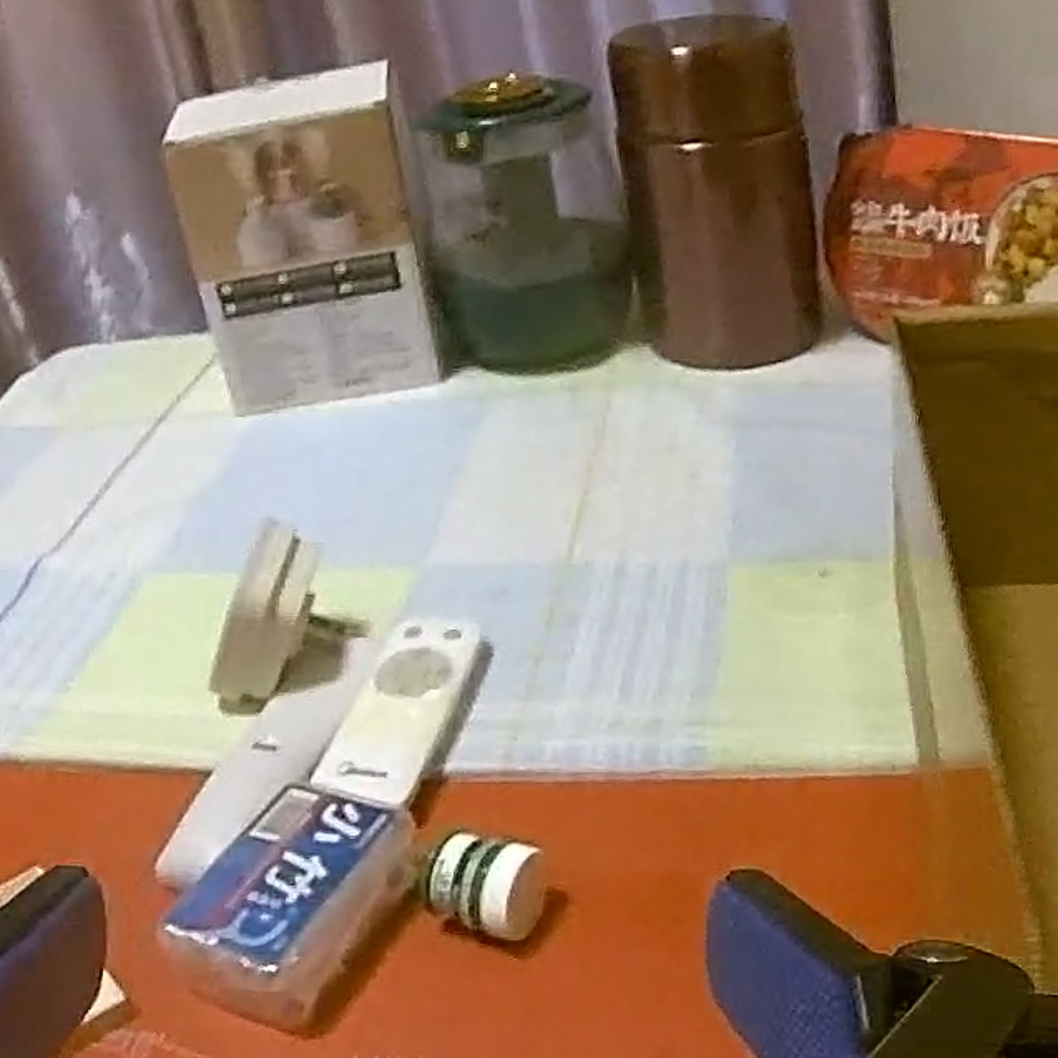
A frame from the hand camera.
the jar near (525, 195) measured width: 117 millimeters
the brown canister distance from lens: 637 millimeters
